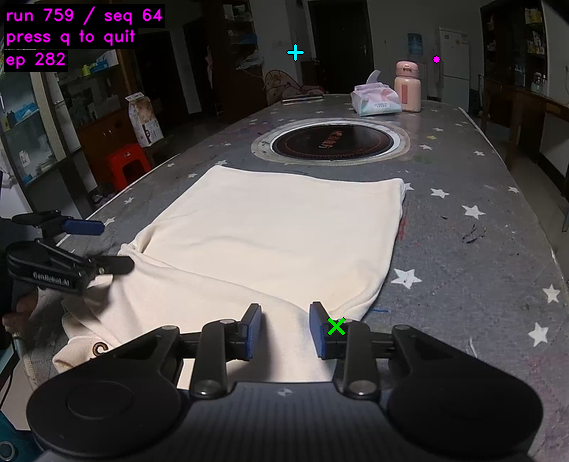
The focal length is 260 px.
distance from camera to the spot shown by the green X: 0.10 meters
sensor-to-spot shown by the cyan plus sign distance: 3.36 meters
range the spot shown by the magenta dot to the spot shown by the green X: 4.85 meters
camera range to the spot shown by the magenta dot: 2.95 meters
